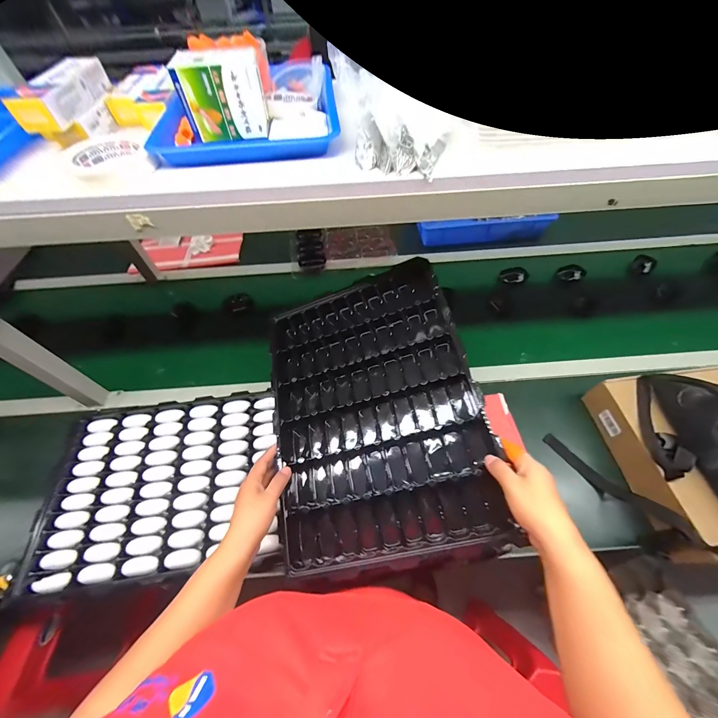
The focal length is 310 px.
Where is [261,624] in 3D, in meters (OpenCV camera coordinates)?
(-0.075, 0.204, 0.236)

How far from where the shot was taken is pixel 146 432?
0.66m

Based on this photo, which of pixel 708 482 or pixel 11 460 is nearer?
pixel 708 482

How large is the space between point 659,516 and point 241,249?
1.24 metres

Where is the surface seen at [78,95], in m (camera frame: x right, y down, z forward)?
(-0.387, -0.363, 0.423)

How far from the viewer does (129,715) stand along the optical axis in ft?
0.58

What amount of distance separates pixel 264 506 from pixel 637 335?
97.6 centimetres

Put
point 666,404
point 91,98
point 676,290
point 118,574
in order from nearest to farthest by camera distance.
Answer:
point 91,98 → point 118,574 → point 666,404 → point 676,290

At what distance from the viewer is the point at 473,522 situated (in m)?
0.43

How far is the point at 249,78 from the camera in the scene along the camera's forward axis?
387 mm

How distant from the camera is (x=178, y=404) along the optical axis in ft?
2.28

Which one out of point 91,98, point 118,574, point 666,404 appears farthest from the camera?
point 666,404

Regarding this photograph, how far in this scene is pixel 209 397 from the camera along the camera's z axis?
69.5cm

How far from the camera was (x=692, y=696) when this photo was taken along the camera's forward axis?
836 millimetres

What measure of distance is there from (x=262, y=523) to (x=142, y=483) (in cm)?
35.6

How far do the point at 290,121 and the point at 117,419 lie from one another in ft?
2.27

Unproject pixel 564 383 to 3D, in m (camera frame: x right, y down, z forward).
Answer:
(0.512, 0.061, 0.768)

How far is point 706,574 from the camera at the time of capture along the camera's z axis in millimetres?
956

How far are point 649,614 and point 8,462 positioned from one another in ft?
5.77

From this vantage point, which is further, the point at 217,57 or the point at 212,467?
the point at 212,467

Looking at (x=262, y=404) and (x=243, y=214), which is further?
(x=262, y=404)

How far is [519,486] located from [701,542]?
38.2cm

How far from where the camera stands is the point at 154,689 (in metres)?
0.19
